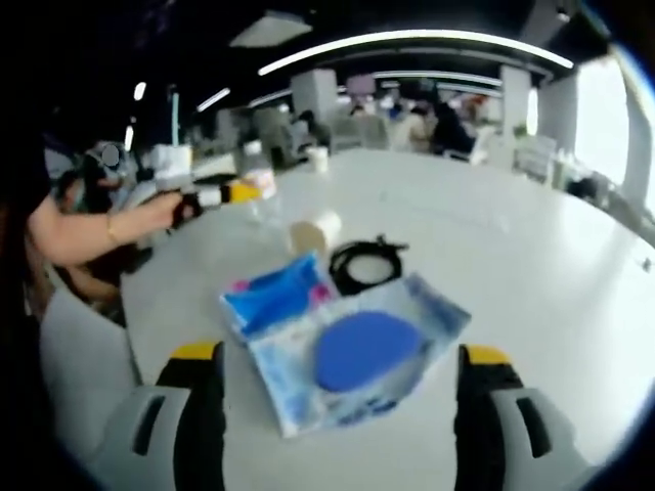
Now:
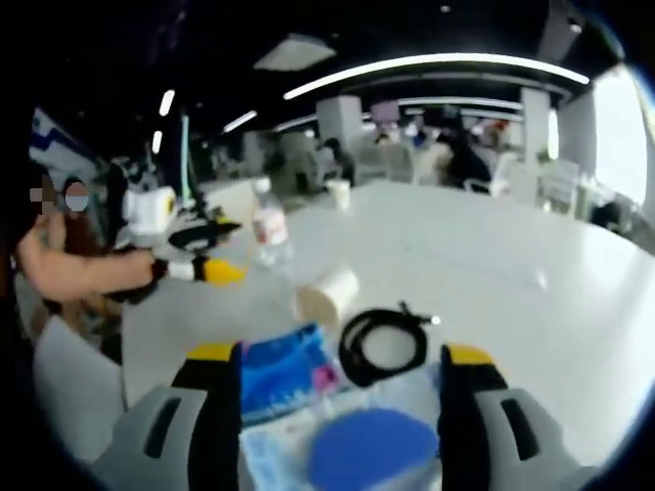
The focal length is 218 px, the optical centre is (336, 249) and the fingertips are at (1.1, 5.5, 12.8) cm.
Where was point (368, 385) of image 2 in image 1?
[357, 294]
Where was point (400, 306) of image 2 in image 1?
[378, 239]
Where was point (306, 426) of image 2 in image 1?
[309, 332]
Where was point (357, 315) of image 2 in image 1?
[342, 246]
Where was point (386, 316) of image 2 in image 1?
[366, 247]
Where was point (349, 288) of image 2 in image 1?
[334, 225]
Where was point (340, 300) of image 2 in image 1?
[328, 232]
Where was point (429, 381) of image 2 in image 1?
[406, 289]
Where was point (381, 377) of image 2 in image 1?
[366, 289]
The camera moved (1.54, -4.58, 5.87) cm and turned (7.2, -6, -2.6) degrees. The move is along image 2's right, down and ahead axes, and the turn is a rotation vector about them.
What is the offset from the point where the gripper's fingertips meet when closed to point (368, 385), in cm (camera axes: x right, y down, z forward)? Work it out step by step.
In image 1: (357, 294)
Lens distortion: too large to triangulate
Estimated depth ≈ 18.7 cm
Right of the camera ≈ 3.2 cm
Down from the camera ≈ 13.7 cm
Offset = (right, down, depth) - fingertips = (3.2, 13.7, 18.7) - (1.1, 5.5, 12.8) = (2.1, 8.2, 5.9) cm
Is that point where the fingertips would close? no
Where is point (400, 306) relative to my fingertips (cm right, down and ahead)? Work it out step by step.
In image 1: (378, 239)
Lens distortion: too large to triangulate
Estimated depth ≈ 27.3 cm
Right of the camera ≈ 8.5 cm
Down from the camera ≈ 7.6 cm
Offset = (right, down, depth) - fingertips = (8.5, 7.6, 27.3) - (1.1, 5.5, 12.8) = (7.4, 2.1, 14.5) cm
Is that point where the fingertips would close? no
